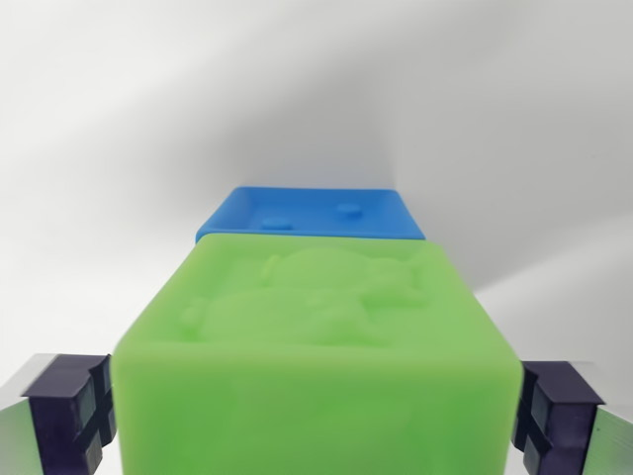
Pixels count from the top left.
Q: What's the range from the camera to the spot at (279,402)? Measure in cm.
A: 6.9
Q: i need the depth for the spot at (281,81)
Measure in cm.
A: 15.7
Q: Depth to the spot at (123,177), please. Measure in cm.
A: 16.6
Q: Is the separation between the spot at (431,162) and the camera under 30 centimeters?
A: Yes.
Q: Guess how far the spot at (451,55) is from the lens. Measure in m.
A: 0.154
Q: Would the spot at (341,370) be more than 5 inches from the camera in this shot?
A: No.
